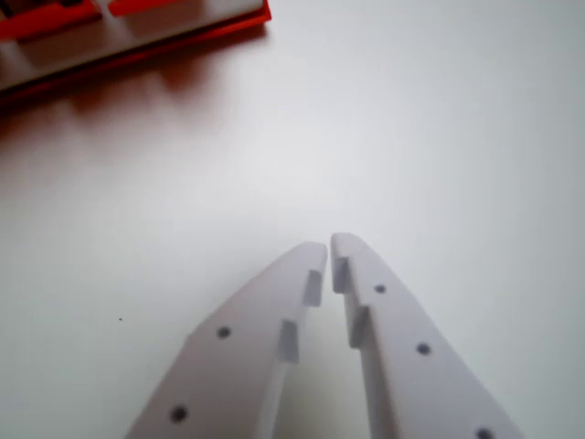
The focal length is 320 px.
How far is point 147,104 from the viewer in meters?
0.110

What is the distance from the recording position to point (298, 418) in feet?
0.322

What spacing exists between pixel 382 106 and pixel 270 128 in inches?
1.71

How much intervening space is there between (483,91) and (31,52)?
15.6 cm

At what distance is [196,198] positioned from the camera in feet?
0.348

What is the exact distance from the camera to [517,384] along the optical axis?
0.108 m

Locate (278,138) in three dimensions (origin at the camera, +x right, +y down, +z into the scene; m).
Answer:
(-0.006, -0.026, 0.113)

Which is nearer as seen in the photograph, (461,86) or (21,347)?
(21,347)

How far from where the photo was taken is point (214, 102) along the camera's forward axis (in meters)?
0.112

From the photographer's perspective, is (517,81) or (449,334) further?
(517,81)

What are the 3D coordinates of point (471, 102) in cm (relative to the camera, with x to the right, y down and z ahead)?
(6.8, -4.2, 12.4)

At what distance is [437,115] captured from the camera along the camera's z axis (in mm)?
122

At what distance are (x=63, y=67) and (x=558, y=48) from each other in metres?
0.190

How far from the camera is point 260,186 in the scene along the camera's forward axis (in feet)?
0.358

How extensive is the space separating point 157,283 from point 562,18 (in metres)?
0.197

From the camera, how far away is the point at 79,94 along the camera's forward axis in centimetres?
10.7

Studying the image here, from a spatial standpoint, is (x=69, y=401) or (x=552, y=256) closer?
(x=69, y=401)
